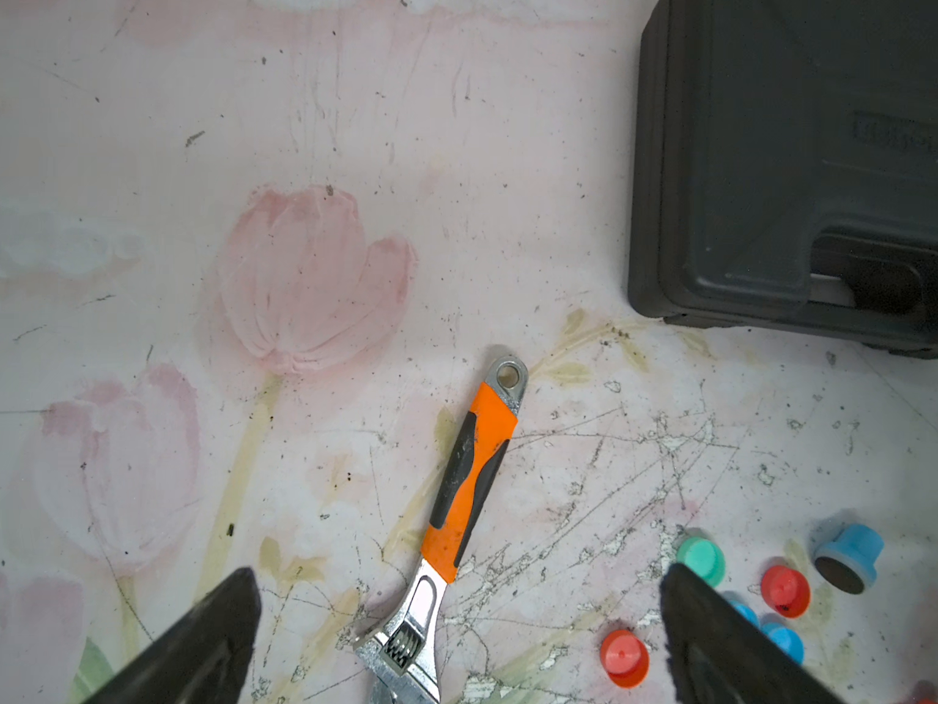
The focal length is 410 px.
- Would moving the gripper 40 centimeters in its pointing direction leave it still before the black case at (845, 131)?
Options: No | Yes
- No
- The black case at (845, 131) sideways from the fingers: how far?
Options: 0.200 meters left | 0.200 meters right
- 0.200 meters right
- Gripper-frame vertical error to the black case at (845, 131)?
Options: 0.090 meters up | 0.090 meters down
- 0.090 meters up
